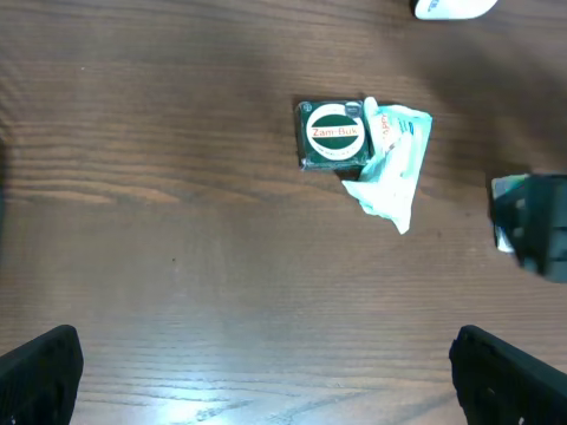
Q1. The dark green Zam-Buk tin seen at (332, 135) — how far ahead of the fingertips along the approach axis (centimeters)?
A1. 28.7 cm

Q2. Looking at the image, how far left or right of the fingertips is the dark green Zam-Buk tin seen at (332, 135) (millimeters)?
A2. right 65 mm

